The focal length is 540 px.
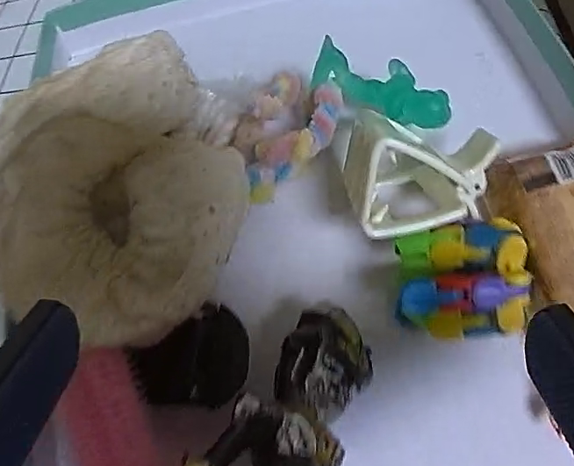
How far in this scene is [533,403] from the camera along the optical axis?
0.163 meters

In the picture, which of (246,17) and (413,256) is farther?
(246,17)

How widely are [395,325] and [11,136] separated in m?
0.137

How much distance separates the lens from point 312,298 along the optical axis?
7.50 inches

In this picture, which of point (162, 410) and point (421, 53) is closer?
point (162, 410)

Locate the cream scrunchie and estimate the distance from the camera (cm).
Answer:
(111, 203), 15.6 cm

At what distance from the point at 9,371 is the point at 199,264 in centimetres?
6.9

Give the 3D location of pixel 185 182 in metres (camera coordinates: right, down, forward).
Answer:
(-0.029, -0.014, 0.152)

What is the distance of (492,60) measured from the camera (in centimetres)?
22.9

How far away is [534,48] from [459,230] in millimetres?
113

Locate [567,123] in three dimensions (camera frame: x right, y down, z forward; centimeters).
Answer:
(11.8, -4.2, 20.1)

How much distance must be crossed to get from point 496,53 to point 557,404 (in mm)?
188

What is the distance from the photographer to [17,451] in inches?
3.13

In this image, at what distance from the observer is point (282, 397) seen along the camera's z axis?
15.4cm

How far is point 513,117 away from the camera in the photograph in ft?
0.704

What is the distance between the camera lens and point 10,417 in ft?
0.259

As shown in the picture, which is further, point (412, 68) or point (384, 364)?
point (412, 68)

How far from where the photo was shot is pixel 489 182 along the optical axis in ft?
0.598

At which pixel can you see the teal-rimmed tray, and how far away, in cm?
(535, 19), 20.5 cm
